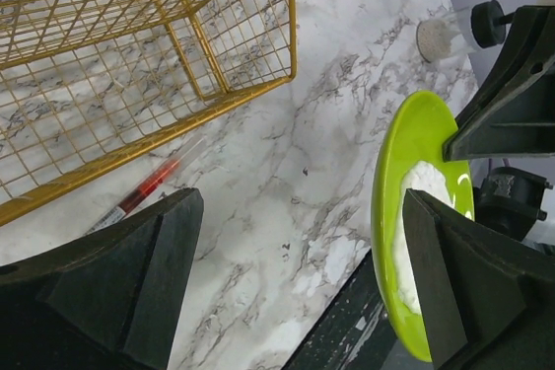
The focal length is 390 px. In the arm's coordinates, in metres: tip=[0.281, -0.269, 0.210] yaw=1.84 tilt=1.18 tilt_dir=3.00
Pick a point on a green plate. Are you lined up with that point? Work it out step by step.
Green plate: at (424, 122)
Spot straight below the gripper: (131, 200)
Gap right in the picture ≈ 0.109 m
Gap up in the picture ≈ 0.047 m
Picture right, in the arm's axes = (cos(yaw), sin(yaw)) = (cos(1.84), sin(1.84)) = (-0.266, 0.964)
Picture up, in the arm's axes = (-sin(yaw), cos(yaw)) = (-0.964, -0.266)
Move = gap right * picture right + gap up * picture up = 0.109 * (-0.266, 0.964) + 0.047 * (-0.964, -0.266) = (-0.074, 0.093) m
New position = tip + move = (0.281, -0.269) + (-0.074, 0.093) = (0.207, -0.176) m
Distance to move = sqrt((-0.074)^2 + 0.093^2) = 0.119 m
Lined up (within 0.02 m)? 0.119 >= 0.02, so no
